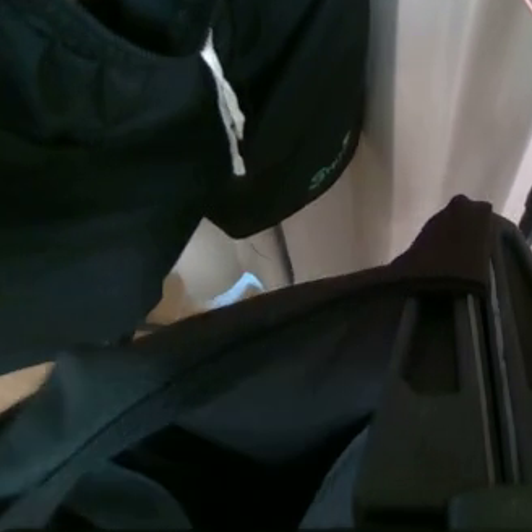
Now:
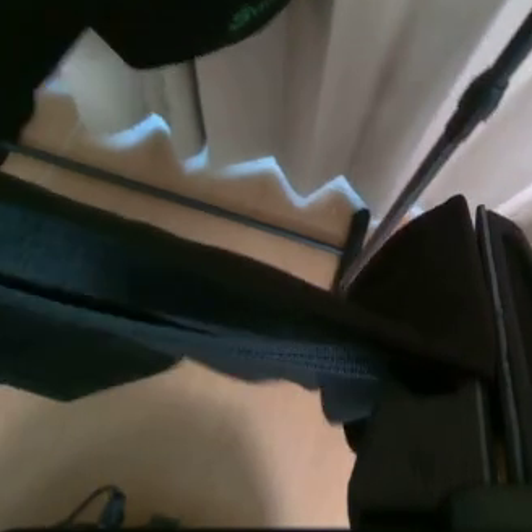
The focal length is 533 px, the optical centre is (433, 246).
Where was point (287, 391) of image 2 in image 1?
hidden
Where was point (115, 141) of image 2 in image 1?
[219, 302]
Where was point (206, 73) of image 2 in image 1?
[290, 229]
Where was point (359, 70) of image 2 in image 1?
[422, 193]
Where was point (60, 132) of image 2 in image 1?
[173, 307]
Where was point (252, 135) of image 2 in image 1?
[335, 272]
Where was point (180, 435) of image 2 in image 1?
out of view
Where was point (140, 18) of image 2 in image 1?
[241, 201]
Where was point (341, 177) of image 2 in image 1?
hidden
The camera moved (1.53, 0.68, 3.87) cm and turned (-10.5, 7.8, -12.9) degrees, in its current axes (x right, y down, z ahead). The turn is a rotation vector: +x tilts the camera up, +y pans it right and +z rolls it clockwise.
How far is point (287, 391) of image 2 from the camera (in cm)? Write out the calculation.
Same point in image 1: hidden, so can't triangulate
Depth by eye ≈ 112.7 cm
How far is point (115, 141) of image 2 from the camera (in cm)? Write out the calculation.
Same point in image 1: (219, 302)
Lens distortion: small
Without the rotation = (219, 302) rotated by (10.5, -7.8, 12.9) degrees = (132, 144)
Disparity in x = 132 - 115 = 17 px
Pixels from centre = 132 - 433 = -301 px
Depth = (focal length · move right - pixels from centre · move ahead) / disparity = (533 · 1.53 - (-301) · 3.87) / 17 = (815.49 - (-1164.87)) / 17 = 1980.36 / 17 = 116.5 cm
